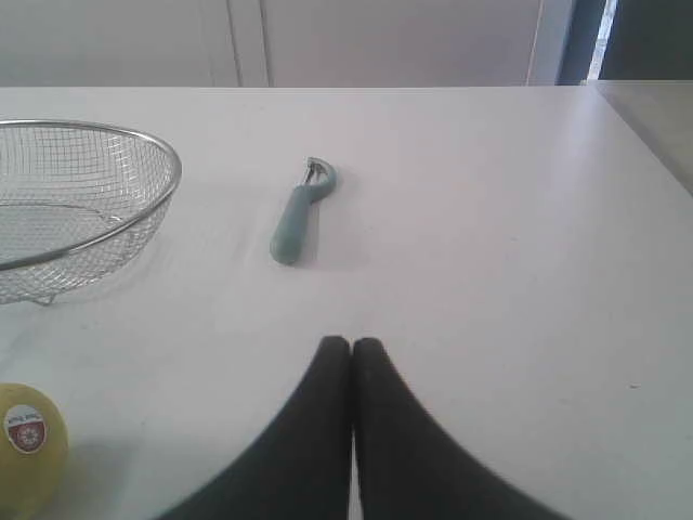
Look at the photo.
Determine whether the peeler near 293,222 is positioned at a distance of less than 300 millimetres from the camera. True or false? False.
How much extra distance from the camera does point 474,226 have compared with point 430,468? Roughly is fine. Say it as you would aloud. Three hundred seventy-six millimetres.
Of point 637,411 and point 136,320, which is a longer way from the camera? Point 136,320.
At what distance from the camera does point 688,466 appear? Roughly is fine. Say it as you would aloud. Two hundred seventy-one millimetres.
